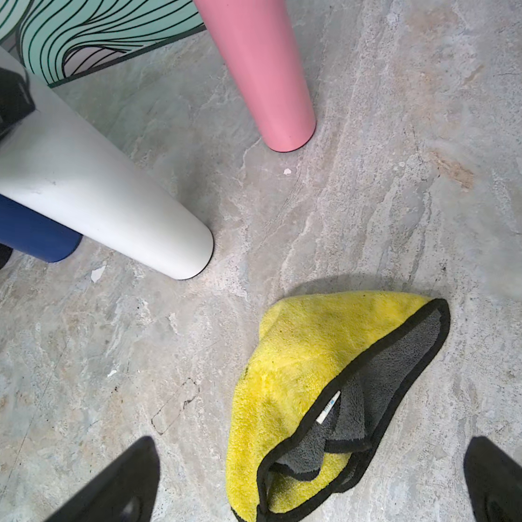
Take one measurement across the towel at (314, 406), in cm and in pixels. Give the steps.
Physical span ~ 12.4 cm
Edges: (247, 365), (378, 445)
Span in pixels = sqrt((378 - 247)**2 + (445 - 365)**2) = 153 px
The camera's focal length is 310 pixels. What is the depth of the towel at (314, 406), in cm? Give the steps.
Depth = focal length * physical span / span in pixels = 310 * 12.4 / 153 = 25.1 cm
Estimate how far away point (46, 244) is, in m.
0.36
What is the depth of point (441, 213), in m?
0.30
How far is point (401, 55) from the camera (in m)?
0.37
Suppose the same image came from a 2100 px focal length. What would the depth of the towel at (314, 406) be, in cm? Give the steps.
Depth = focal length * physical span / span in pixels = 2100 * 12.4 / 153 = 170.2 cm
